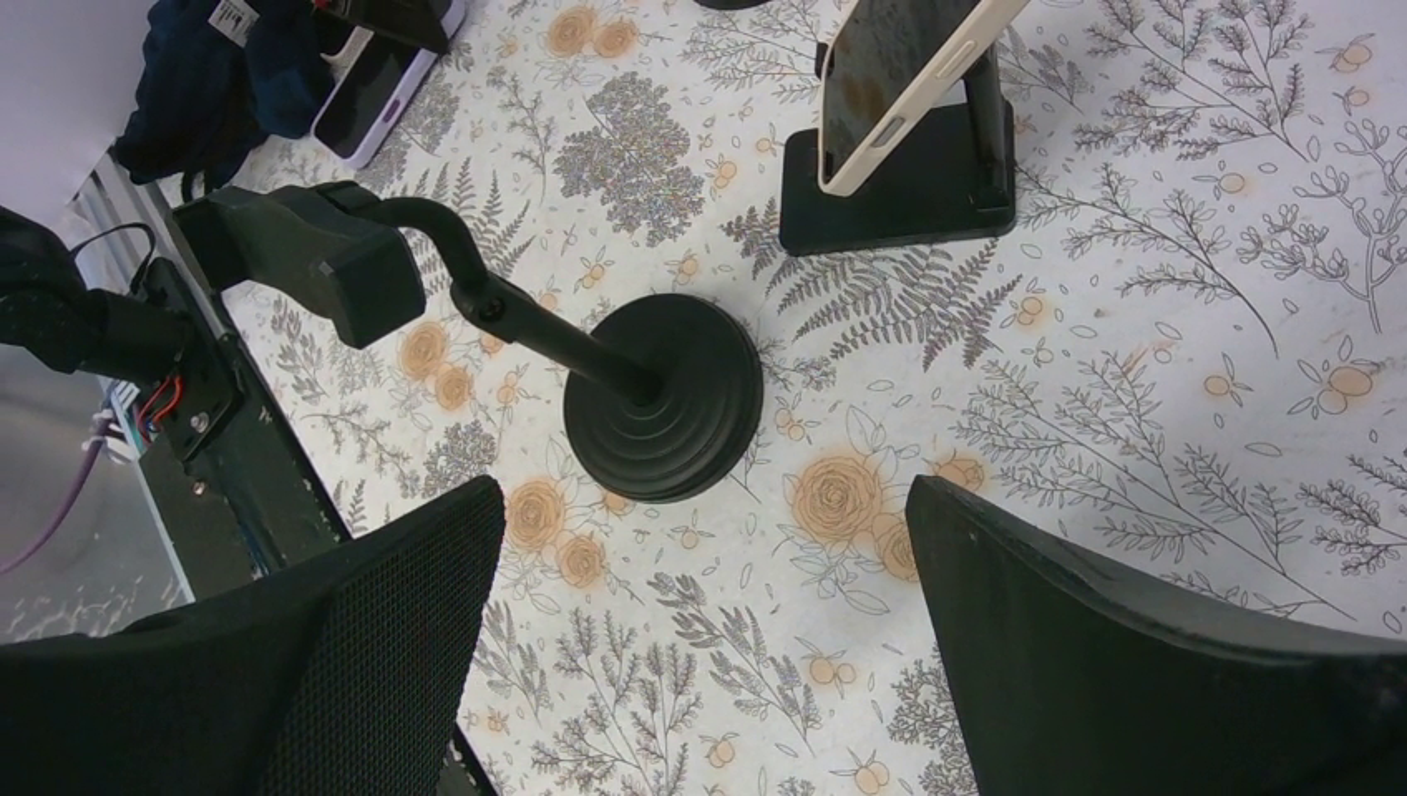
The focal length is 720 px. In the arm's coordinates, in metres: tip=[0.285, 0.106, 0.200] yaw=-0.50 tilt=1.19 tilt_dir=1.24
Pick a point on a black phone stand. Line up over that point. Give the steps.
Black phone stand: pixel (934, 198)
Spot straight below the gripper: (883, 558)
Error right in the picture ≈ 0.039 m
Error up in the picture ≈ 0.169 m
Picture right, in the arm's axes = (cos(yaw), sin(yaw)) = (cos(-0.50), sin(-0.50)) = (0.878, -0.479)
Picture up, in the arm's axes = (-sin(yaw), cos(yaw)) = (0.479, 0.878)
Move = error right · picture right + error up · picture up = 0.039 · (0.878, -0.479) + 0.169 · (0.479, 0.878) = (0.115, 0.130) m
Goal = tip + move = (0.285, 0.106) + (0.115, 0.130) = (0.400, 0.236) m
Length of the move = √(0.115² + 0.130²) = 0.174 m
Already lined up (within 0.02 m)? 0.174 ≥ 0.02, so no
